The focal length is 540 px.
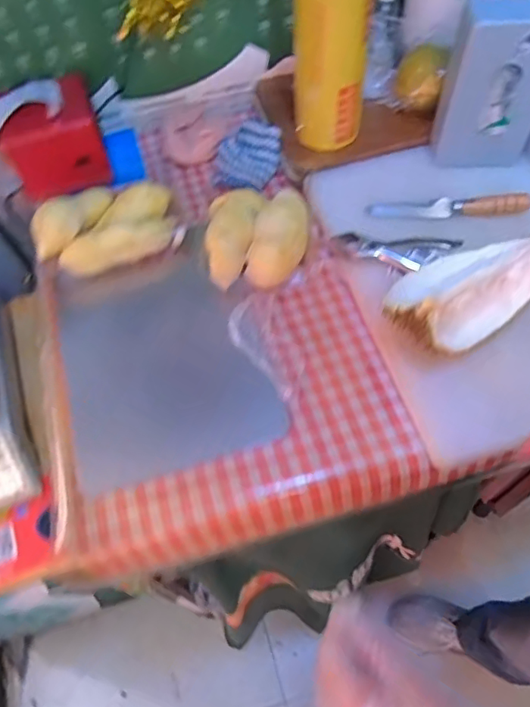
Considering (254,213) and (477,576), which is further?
(477,576)

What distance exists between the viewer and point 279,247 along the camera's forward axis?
2.146 ft

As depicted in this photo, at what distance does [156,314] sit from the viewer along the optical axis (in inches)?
36.83

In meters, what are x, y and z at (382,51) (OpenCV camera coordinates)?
(0.168, -0.432, 0.773)

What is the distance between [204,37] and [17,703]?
1369 millimetres

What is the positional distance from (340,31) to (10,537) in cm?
76.2

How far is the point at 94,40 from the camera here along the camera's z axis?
0.75 meters

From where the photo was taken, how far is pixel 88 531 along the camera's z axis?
1.802 ft

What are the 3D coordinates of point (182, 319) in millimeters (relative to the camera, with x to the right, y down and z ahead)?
(-146, -60, 951)

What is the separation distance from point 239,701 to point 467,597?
550 mm

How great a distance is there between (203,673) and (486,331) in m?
1.03

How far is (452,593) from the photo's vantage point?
1.22 m

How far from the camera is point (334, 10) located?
2.027 ft

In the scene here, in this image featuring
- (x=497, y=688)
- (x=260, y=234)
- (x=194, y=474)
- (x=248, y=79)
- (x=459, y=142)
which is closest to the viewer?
(x=194, y=474)

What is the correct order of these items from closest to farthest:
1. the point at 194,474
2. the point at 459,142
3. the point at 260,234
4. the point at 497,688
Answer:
the point at 194,474, the point at 260,234, the point at 459,142, the point at 497,688

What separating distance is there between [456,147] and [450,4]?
221mm

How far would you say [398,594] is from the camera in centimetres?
121.8

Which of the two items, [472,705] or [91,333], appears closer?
[91,333]

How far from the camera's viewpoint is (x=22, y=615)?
1.10 m

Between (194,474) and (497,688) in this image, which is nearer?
(194,474)

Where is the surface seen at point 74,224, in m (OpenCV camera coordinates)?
(-0.243, -0.164, 0.690)

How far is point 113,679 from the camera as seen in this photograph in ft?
3.93

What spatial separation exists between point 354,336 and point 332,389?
7.8 cm
